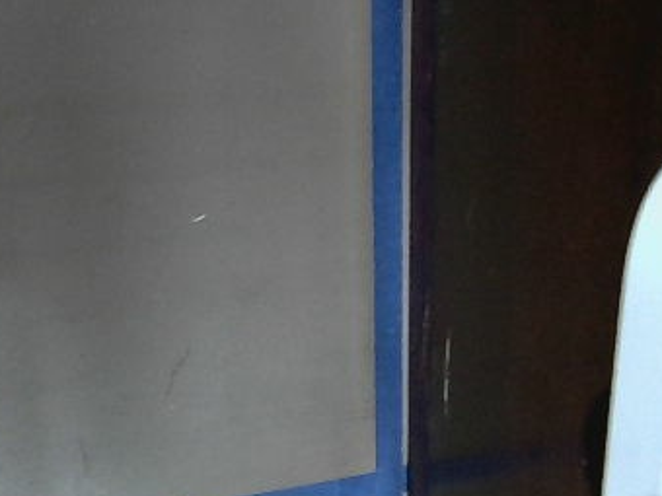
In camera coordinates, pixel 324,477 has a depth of 0.29 meters.
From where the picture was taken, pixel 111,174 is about 0.25 meters away.
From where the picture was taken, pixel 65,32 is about 0.23 meters away.
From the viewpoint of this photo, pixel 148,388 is 0.26 meters away.
